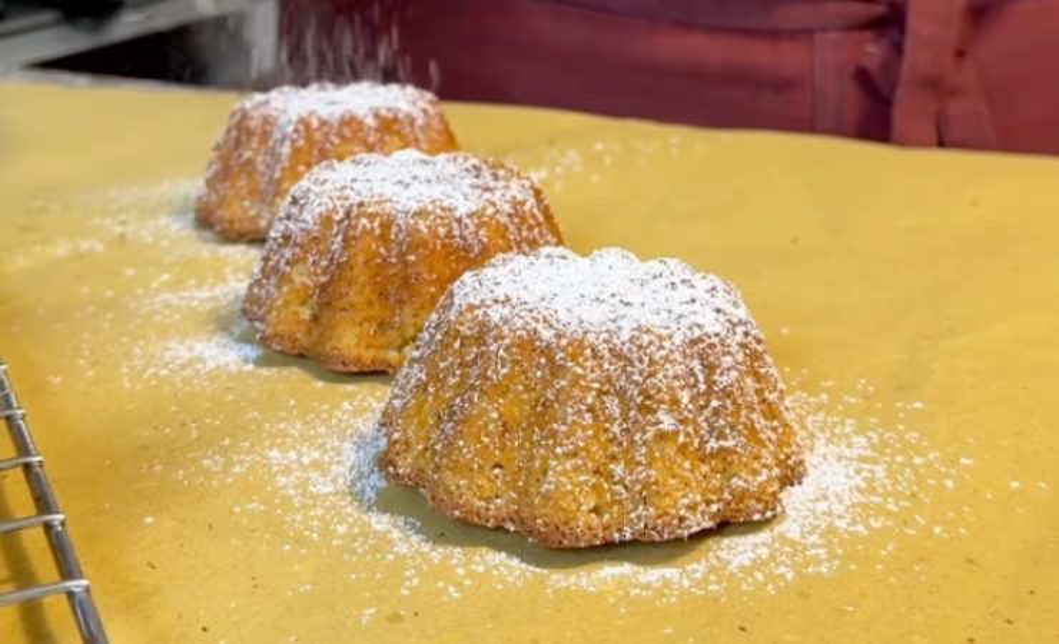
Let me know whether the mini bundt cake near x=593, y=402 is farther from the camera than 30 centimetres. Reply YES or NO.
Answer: YES
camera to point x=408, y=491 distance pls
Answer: About 49.0 centimetres.
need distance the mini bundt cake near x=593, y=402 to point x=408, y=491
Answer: roughly 5.1 centimetres
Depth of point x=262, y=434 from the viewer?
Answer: Close to 52.1 centimetres.
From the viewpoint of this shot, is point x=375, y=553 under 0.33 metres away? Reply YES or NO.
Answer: NO
